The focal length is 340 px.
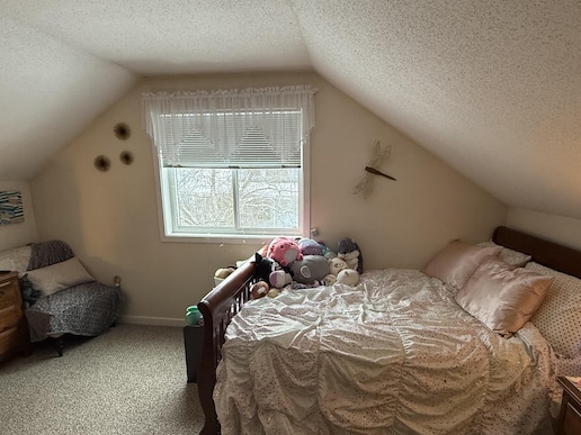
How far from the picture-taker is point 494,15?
0.83 metres

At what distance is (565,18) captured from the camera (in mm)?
694

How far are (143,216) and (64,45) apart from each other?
4.60 ft

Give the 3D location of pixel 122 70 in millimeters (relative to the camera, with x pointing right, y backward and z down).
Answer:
(-1279, -2746, -1118)

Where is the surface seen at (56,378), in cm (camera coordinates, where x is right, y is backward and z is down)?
(-163, -241, 113)

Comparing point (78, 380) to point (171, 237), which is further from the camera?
point (171, 237)

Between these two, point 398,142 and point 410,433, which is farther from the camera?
point 398,142

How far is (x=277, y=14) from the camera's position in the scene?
1819mm

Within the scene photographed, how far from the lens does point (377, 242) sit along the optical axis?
2839mm

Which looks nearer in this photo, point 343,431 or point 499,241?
point 343,431

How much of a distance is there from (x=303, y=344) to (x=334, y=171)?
1632 mm

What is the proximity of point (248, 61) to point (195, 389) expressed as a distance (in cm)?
233

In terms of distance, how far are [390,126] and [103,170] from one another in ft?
8.26

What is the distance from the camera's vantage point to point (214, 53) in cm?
240

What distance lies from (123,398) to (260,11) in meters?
2.42

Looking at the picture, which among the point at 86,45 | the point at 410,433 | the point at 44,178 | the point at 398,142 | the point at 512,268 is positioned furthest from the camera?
the point at 44,178

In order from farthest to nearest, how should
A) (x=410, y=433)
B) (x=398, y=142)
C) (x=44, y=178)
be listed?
(x=44, y=178)
(x=398, y=142)
(x=410, y=433)

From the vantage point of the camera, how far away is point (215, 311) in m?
1.63

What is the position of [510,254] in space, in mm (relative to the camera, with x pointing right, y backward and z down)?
(1448, -2156, 246)

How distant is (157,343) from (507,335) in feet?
8.50

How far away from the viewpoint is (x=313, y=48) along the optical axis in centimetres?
213

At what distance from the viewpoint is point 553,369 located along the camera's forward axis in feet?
4.66

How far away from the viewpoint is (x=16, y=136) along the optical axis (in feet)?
8.78
